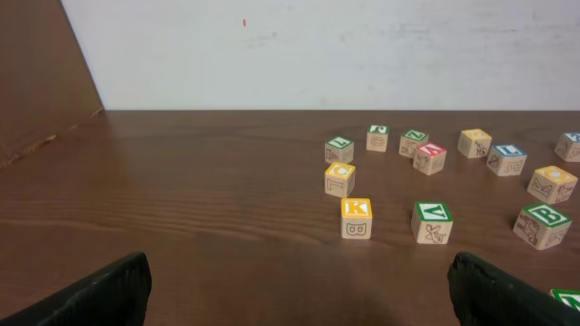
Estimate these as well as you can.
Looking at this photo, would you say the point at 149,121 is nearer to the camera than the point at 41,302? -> nope
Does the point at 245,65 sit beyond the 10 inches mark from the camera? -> yep
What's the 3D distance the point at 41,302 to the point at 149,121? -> 24.2 inches
